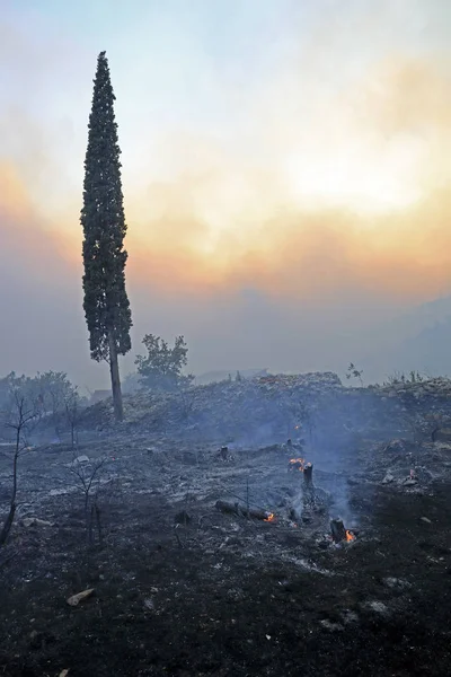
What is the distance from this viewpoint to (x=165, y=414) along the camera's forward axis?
83.6 feet

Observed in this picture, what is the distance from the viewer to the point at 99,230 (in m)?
25.3

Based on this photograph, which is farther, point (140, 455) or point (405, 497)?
point (140, 455)

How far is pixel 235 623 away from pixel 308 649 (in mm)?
1067

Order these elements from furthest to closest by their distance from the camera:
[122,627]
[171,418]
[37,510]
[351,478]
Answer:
[171,418] → [351,478] → [37,510] → [122,627]

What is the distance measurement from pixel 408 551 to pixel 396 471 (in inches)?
246

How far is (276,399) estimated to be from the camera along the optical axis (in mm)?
24312

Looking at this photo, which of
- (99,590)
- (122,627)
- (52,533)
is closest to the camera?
(122,627)

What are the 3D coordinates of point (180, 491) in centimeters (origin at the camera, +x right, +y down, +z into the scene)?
(-139, 475, 1217)

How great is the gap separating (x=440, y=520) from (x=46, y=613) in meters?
8.36

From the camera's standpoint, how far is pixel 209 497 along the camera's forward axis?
1116 cm

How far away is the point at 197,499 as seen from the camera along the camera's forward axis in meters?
11.1

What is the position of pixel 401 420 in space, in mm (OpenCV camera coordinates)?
(9531, 4415, 21141)

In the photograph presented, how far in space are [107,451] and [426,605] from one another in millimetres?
14886

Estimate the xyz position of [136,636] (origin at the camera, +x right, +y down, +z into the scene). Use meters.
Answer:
(-1.17, 3.94, 5.18)

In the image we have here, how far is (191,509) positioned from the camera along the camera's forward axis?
405 inches

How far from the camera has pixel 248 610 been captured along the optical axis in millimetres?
5762

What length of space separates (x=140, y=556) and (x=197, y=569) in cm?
126

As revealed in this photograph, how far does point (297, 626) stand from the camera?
5.36 meters

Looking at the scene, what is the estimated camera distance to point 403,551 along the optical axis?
765 centimetres

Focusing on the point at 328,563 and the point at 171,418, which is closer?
the point at 328,563

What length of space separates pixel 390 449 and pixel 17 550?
45.1 feet

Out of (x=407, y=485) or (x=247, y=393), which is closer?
(x=407, y=485)
